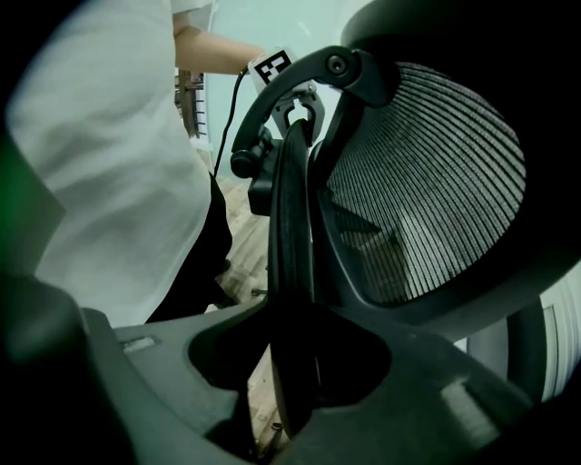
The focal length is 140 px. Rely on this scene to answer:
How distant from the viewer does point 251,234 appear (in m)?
1.405

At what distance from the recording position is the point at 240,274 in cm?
116.6

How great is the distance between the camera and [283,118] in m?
0.230

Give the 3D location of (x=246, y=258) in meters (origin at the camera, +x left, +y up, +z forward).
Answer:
(0.435, -0.250, 1.260)

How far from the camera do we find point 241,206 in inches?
62.49

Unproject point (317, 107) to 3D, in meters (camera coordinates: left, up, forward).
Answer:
(-0.048, 0.237, 0.204)

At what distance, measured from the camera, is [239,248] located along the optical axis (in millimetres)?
1299

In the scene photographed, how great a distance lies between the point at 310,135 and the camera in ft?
0.848

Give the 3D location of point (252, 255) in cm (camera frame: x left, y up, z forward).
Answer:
(37.9, -22.6, 128.7)

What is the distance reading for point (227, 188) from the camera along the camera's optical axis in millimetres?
1708

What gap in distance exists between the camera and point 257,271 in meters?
1.216

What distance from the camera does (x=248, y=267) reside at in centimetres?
121.6
